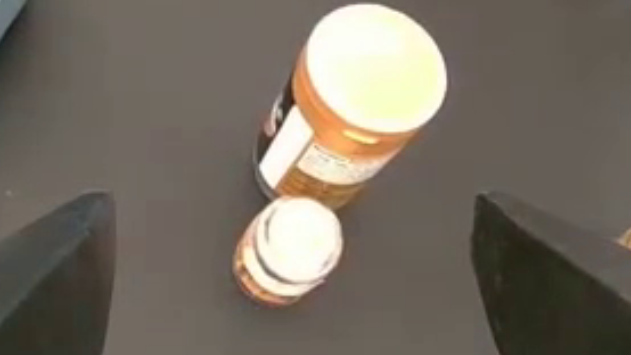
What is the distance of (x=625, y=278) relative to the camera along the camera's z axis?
82 mm

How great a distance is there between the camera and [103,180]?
0.361 m

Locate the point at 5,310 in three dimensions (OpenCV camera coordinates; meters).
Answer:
(-0.029, 0.013, 0.068)

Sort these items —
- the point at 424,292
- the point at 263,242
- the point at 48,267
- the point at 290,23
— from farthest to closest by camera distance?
the point at 290,23 > the point at 424,292 > the point at 263,242 > the point at 48,267

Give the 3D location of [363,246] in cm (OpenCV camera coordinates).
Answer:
(2.3, 3.5, 38.8)

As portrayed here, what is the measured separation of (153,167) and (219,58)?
0.076 meters

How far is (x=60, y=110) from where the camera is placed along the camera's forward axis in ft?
1.205

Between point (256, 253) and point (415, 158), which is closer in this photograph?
point (256, 253)

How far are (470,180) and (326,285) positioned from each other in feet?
0.345

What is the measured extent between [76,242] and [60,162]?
0.949 feet

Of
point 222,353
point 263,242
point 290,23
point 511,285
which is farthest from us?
point 290,23

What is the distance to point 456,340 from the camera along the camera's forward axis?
38.3 cm

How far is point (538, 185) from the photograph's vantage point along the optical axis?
1.417 ft

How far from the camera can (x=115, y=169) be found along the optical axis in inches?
14.34

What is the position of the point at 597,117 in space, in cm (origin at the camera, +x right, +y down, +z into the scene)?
(16.7, -3.7, 46.2)

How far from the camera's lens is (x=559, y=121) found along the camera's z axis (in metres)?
0.453

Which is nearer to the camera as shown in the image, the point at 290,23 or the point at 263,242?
the point at 263,242

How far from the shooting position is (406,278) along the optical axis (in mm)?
388

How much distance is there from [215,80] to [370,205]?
10.7 cm

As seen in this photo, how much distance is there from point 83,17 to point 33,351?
34.7 cm

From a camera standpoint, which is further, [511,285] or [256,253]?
[256,253]

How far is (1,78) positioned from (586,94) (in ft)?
1.120

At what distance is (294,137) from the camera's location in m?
0.317
